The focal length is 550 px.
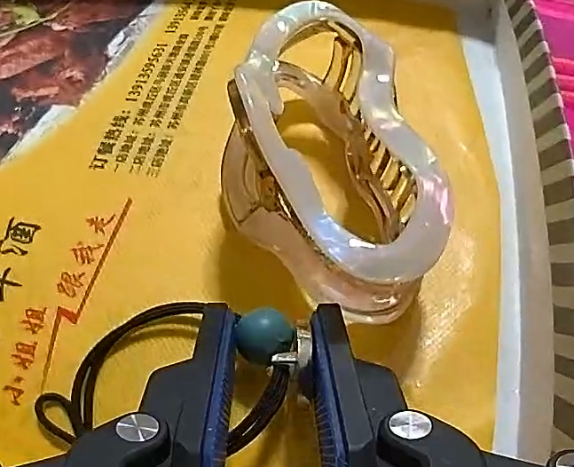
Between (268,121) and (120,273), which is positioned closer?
(268,121)

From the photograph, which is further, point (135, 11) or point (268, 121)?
point (135, 11)

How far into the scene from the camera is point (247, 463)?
0.12 meters

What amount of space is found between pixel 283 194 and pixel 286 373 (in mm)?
40

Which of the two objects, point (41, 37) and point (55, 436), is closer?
point (55, 436)

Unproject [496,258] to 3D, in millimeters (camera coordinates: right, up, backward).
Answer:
(60, -8, -149)

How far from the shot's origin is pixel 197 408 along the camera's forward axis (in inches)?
3.37

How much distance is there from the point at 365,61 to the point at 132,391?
0.344 ft

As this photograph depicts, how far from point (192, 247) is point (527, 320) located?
0.308ft

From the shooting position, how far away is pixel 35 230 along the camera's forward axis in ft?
0.51

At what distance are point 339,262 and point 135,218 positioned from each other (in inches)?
2.82

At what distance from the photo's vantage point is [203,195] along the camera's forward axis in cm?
16.2

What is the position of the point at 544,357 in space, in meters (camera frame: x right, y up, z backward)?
(0.062, -0.031, -0.119)

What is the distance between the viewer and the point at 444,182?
12.1 centimetres

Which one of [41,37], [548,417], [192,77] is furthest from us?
[41,37]

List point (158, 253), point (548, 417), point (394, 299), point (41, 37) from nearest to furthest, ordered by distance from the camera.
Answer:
point (548, 417) < point (394, 299) < point (158, 253) < point (41, 37)

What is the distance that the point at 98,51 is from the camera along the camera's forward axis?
204 millimetres

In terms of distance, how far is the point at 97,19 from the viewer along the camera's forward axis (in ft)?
0.72

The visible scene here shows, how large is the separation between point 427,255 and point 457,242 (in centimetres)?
4.4

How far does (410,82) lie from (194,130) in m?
0.08

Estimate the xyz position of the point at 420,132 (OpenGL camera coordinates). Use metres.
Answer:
(0.045, 0.033, -0.177)

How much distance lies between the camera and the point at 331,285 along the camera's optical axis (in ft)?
0.41

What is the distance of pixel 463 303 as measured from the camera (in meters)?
0.14
